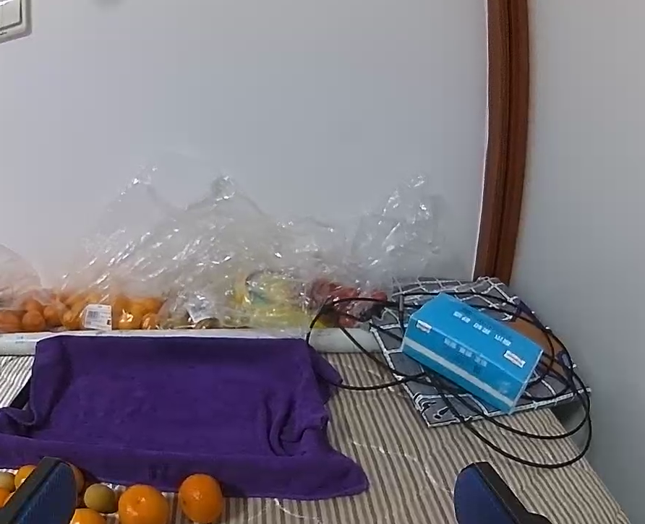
the point at 584,175 further than 680 mm from cam
Return a boolean.
False
camera distance: the point at 633,361 less than the point at 508,252? Return a boolean.
True
So is the point at 110,291 further from the camera than 500 mm, would you say? Return a boolean.
True
Distance of the point at 75,46 from the lens? Use millimetres. Leave out the unit.
545
Tell me which of the point at 147,349 and the point at 227,101 sits nearer to the lens.
point at 147,349
Calculate the distance from the point at 508,252 to the point at 584,175. Use millimetres. Leave out the unit.
236
How far is the point at 75,46 from the point at 147,349? Use millimetres. Leave out the unit.
473
